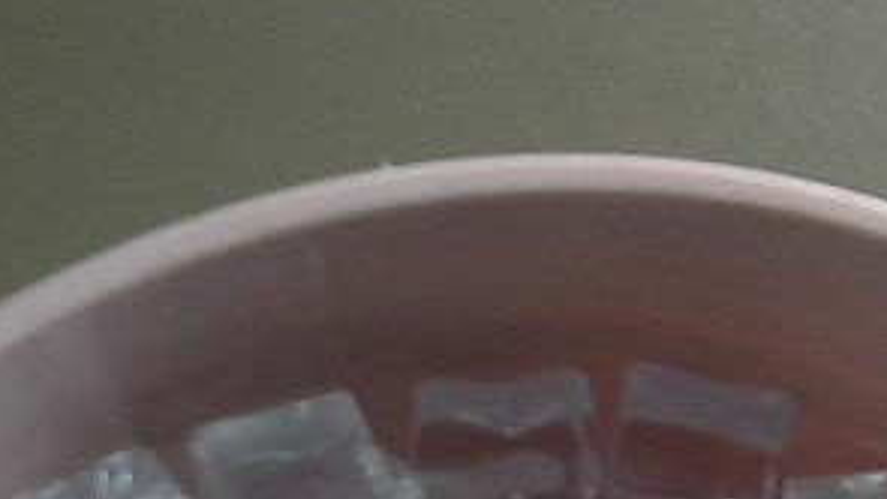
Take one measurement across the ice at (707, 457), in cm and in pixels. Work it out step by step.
Real size: about 2.2 cm
Opposite edges: (614, 444), (784, 469)
Size in pixels = sqrt((784 - 614)^2 + (469 - 444)^2) = 172 px
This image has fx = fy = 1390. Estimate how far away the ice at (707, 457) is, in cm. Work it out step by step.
Distance from the camera = focal length * real size / size in pixels = 1390 * 2.2 / 172 = 17.8 cm
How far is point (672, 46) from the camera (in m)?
0.227
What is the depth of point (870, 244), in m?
0.131
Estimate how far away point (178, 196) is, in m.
0.216
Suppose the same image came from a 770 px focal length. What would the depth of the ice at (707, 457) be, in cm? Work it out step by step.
Distance from the camera = focal length * real size / size in pixels = 770 * 2.2 / 172 = 9.8 cm
